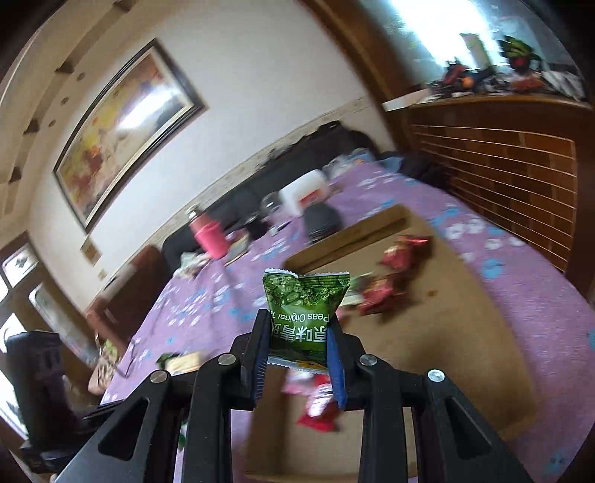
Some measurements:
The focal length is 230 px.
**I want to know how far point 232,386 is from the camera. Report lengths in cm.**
7.1

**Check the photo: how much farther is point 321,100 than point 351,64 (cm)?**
34.8

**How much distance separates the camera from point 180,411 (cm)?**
6.3

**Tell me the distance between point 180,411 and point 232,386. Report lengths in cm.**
2.4

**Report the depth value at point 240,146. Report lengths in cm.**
160.8

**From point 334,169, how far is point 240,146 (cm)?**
85.7

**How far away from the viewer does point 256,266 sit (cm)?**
49.3

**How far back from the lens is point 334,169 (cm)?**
119.4

